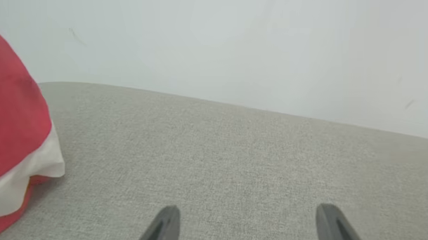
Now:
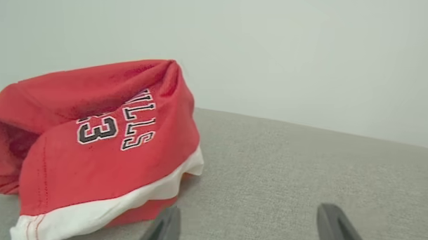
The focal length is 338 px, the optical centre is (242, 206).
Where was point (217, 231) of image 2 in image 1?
out of view
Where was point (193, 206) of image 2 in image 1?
[46, 221]
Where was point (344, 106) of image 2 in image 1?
[268, 79]
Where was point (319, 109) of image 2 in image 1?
[241, 82]
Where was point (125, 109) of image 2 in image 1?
out of view
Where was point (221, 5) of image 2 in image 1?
out of view
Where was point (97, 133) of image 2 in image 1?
out of view
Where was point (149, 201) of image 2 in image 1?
out of view
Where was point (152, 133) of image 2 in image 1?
out of view
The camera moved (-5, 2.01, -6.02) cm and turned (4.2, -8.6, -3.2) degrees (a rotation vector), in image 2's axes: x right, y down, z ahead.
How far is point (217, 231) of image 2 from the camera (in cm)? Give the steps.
Match in image 1: out of view, so can't triangulate
Depth ≈ 26.7 cm
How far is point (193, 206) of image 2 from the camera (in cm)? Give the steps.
Match in image 1: (46, 221)
Lens distortion: small
With the camera's turn undone = (46, 221) rotated by (-4.2, 8.6, 3.2) degrees = (107, 235)
Shift in x = 107 - 193 = -86 px
Pixels from centre = 107 - 242 = -135 px
Depth = (focal length · move right - pixels from centre · move ahead) / shift = (338 · (-5) - (-135) · (-6.02)) / (-86) = (-1690 - 812.7) / (-86) = -2502.7 / (-86) = 29.1 cm
